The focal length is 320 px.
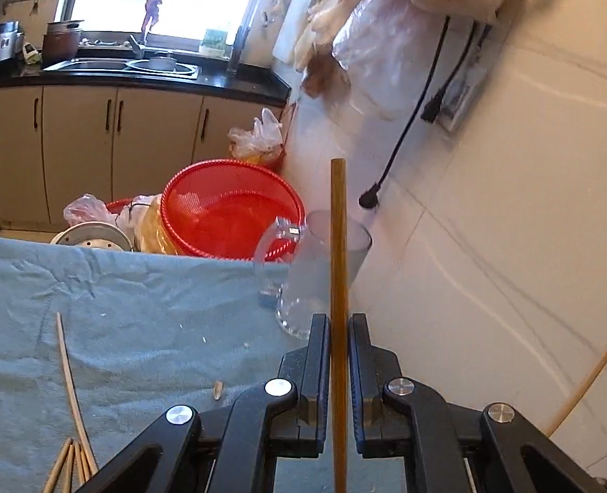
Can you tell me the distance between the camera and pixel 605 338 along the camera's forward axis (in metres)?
0.207

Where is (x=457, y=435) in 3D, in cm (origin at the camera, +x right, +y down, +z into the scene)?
(3.6, 4.6, 6.1)

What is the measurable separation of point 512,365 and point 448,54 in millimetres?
473

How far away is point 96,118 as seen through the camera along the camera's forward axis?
102.8 cm

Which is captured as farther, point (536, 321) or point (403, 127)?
point (403, 127)

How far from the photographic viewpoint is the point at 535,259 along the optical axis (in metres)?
0.302

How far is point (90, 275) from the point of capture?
367mm

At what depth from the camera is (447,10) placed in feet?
1.089

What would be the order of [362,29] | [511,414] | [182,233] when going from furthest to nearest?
[182,233] → [362,29] → [511,414]

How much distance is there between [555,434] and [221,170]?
86.7cm

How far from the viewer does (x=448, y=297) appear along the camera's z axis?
0.431 metres

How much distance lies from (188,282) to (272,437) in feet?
1.263

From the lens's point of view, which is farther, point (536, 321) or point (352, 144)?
point (352, 144)

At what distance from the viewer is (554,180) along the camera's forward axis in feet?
0.910

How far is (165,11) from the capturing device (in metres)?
1.283

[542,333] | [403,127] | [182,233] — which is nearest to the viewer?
[542,333]

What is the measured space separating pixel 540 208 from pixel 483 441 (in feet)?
1.131

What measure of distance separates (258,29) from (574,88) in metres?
1.612

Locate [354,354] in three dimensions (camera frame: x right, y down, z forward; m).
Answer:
(0.015, 0.034, 0.095)

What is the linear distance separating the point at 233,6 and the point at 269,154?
1.046 m

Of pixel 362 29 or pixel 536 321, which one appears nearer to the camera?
pixel 536 321

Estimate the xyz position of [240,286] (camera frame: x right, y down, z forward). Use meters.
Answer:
(-0.090, 0.056, 0.448)

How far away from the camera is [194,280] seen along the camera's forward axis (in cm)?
43.0
